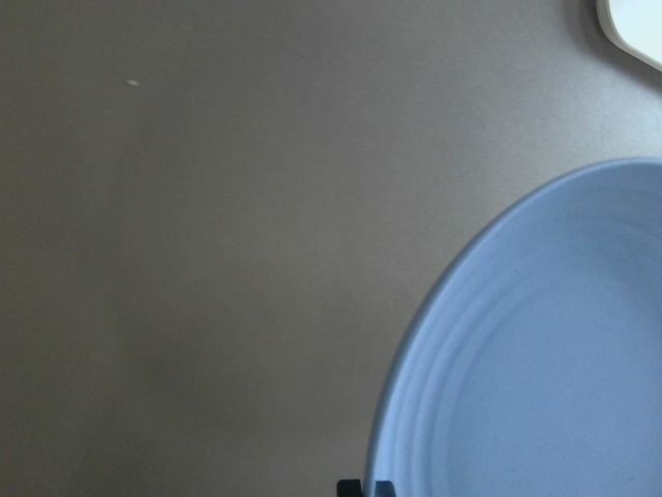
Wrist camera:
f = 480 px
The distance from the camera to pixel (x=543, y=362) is 18 cm.
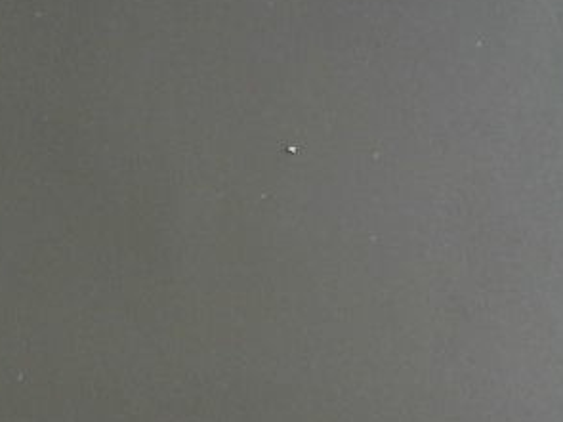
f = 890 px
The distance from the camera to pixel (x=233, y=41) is 25 cm.
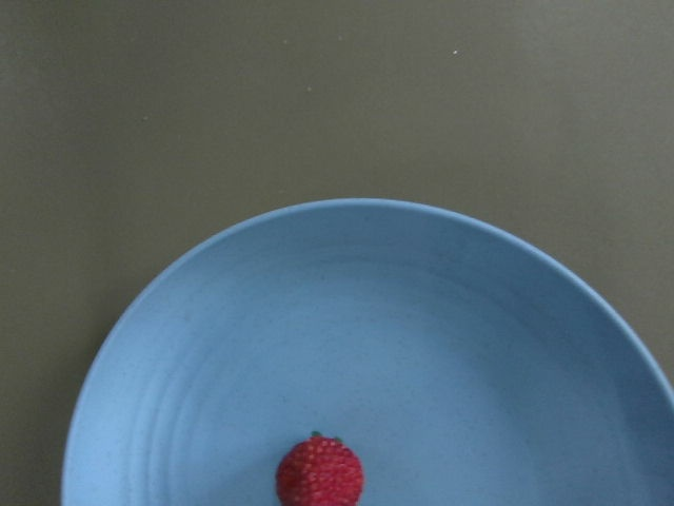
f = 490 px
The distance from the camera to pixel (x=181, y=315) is 19 cm.
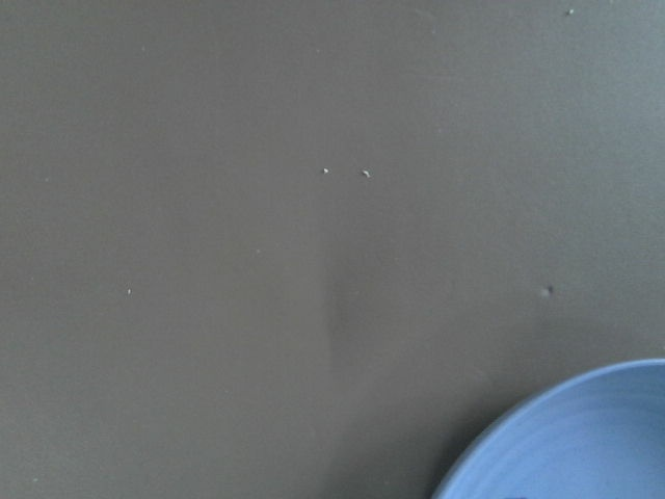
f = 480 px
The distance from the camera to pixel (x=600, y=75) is 22 cm.
